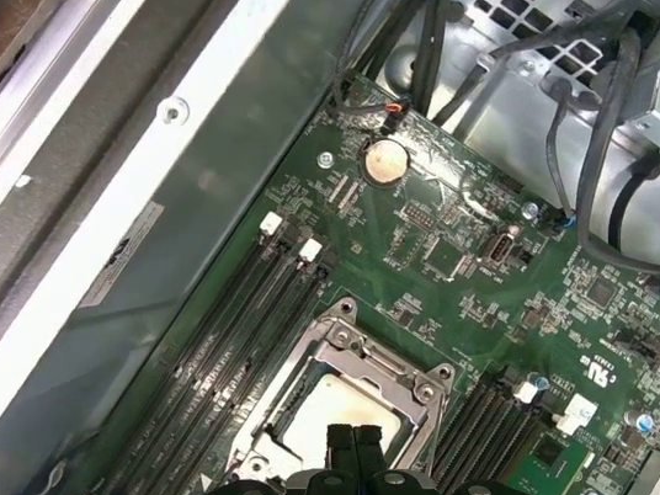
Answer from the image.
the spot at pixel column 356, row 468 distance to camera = 126 mm
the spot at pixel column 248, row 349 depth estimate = 222 mm
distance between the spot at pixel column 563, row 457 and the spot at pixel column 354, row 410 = 91 mm
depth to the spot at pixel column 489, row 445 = 226 mm
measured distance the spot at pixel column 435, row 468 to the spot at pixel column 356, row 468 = 115 mm
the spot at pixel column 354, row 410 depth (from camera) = 218 mm
